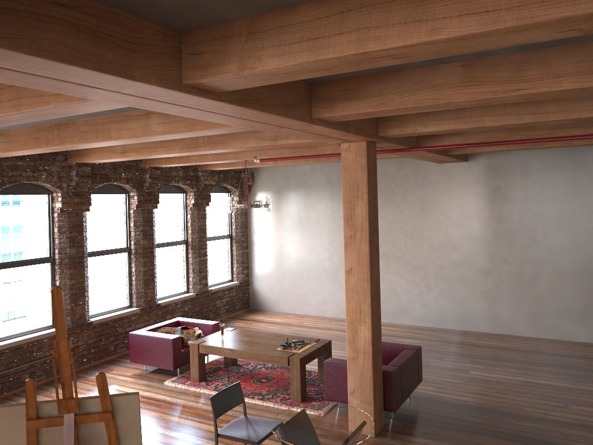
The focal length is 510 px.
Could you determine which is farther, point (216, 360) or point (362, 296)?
point (216, 360)

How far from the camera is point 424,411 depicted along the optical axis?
5.95 m

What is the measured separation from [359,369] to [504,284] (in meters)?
4.76

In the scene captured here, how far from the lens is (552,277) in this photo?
8.69 metres

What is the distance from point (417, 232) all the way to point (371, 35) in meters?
8.00

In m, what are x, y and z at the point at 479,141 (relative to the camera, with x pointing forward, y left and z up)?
(6.17, -2.20, 0.69)

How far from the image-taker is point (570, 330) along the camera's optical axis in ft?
28.1

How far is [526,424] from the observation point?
18.2 ft

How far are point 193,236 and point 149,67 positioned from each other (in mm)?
7917

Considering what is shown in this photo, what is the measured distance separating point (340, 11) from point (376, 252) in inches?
142

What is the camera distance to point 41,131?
561 centimetres

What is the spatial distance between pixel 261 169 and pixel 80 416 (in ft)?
30.2

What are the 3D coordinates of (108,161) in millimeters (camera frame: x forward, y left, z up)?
(7484, 2750, 545)

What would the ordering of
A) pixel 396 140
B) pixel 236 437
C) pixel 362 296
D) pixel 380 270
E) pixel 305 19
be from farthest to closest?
pixel 380 270 → pixel 396 140 → pixel 362 296 → pixel 236 437 → pixel 305 19

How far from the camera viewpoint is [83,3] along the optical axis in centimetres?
218

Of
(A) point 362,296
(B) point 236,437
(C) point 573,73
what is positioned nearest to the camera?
(C) point 573,73

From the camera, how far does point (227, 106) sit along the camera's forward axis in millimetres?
3145

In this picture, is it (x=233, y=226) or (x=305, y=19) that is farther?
(x=233, y=226)

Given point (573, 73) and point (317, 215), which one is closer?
point (573, 73)

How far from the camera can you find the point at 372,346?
17.5ft

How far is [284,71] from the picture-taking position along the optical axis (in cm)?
249

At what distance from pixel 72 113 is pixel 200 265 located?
7052 mm

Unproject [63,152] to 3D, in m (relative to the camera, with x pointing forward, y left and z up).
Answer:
(7.58, 3.45, 0.69)
